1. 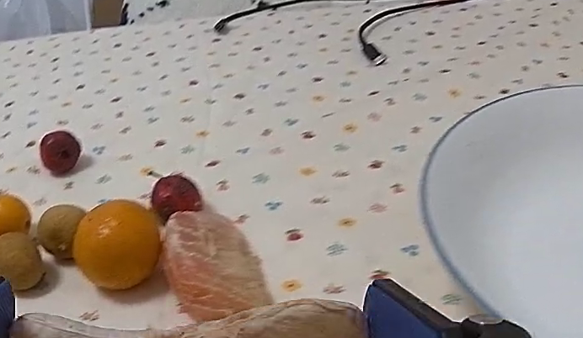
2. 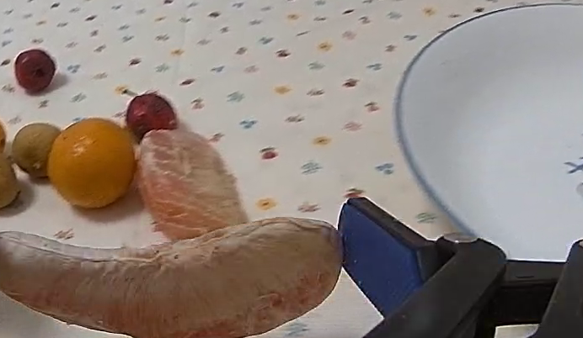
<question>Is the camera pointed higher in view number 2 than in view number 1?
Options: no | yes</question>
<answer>no</answer>
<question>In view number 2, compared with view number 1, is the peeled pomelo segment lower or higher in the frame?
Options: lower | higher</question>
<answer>higher</answer>
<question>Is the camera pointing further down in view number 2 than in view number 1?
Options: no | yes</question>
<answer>yes</answer>
